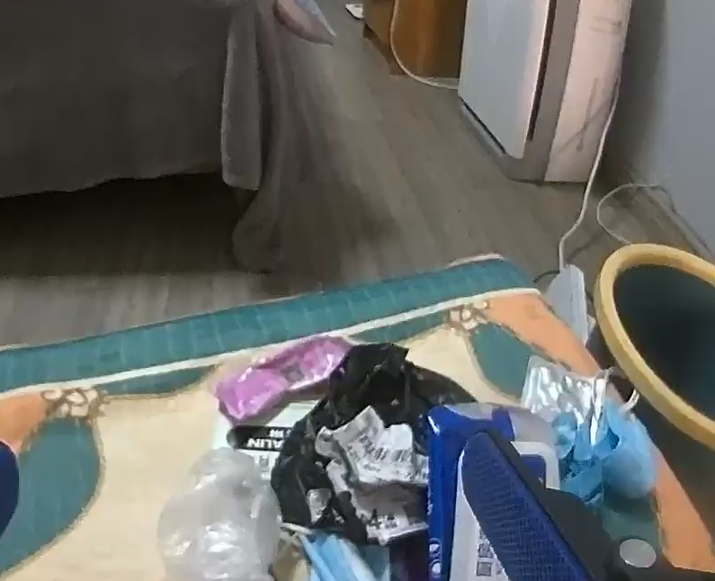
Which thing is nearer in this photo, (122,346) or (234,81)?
(122,346)

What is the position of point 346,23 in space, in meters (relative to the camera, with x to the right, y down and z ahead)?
(-0.006, -1.092, 2.102)

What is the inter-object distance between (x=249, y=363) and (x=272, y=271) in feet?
1.530

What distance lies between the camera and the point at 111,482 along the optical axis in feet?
1.066

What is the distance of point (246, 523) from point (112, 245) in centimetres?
72.1

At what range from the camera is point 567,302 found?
775 mm

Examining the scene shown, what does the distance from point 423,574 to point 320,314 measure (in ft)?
0.750

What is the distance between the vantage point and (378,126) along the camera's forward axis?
4.321 feet

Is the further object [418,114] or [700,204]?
[418,114]

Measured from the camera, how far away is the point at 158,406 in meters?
0.373

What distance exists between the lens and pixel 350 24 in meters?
2.079

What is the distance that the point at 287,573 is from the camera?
29.9 centimetres

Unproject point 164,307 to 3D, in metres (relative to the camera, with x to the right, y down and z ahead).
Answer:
(-0.282, 0.025, 0.777)

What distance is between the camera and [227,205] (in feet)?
3.247

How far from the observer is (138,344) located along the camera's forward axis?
404 mm

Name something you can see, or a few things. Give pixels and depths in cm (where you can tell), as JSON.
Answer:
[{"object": "black bag", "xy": [358, 401], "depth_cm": 33.7}, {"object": "blue glove", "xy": [612, 448], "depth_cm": 33.2}, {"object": "clear plastic bag", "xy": [215, 528]}, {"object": "purple wrapper", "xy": [278, 374], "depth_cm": 37.5}]

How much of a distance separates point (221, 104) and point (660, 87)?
0.888 meters
